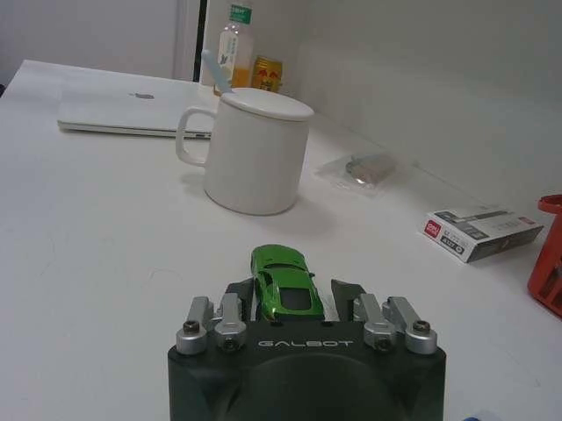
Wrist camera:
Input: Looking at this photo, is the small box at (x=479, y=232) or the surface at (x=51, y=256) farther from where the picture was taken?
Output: small box at (x=479, y=232)
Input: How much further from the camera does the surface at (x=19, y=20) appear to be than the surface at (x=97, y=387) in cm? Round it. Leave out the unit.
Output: 150
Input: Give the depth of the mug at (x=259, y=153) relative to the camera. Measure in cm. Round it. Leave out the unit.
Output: 29
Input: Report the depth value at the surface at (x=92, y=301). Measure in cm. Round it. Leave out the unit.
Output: 19
